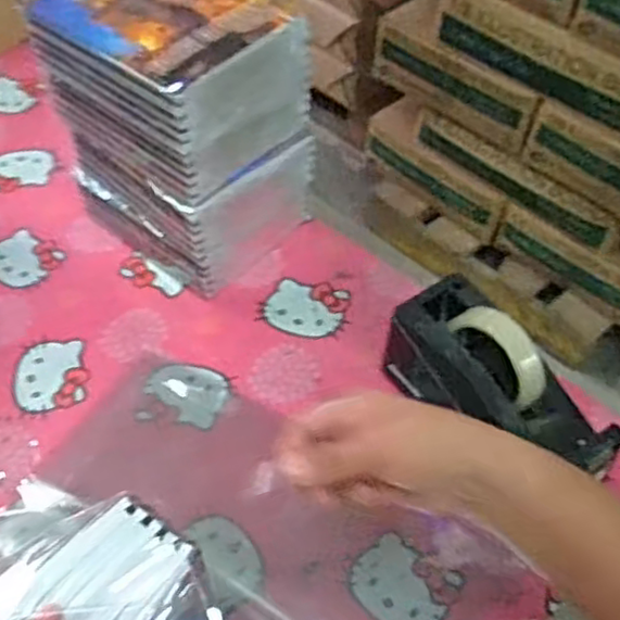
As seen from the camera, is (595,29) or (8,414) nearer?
(8,414)

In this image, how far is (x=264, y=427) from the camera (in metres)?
0.644

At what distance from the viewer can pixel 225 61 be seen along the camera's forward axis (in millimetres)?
593

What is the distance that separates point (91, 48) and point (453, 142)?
124.9 cm

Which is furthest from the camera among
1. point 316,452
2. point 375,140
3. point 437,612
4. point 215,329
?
point 375,140

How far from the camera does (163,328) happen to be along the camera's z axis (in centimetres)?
71.4

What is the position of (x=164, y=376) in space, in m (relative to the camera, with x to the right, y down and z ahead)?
(-0.138, 0.063, 0.677)

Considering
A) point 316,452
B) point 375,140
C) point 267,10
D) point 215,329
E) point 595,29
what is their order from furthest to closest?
point 375,140, point 595,29, point 215,329, point 267,10, point 316,452

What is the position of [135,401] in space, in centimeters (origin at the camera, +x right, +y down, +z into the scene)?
(-16.3, 8.5, 66.2)

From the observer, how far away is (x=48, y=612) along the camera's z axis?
1.132ft

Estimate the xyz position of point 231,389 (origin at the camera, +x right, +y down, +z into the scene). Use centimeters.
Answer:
(-7.3, 7.4, 67.1)

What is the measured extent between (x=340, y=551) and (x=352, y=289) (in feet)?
0.911

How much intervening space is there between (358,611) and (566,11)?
3.818 ft

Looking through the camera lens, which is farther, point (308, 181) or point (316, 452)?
point (308, 181)

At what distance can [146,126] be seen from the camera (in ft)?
2.039

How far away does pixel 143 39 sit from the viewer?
1.990 ft

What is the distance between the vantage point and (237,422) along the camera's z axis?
0.647 metres

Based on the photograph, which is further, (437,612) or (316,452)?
(437,612)

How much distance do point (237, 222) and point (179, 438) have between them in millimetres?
215

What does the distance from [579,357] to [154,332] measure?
4.064ft

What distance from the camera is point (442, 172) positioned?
1781 mm

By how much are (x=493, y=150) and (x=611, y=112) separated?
11.75 inches

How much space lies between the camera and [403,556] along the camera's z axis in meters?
0.574
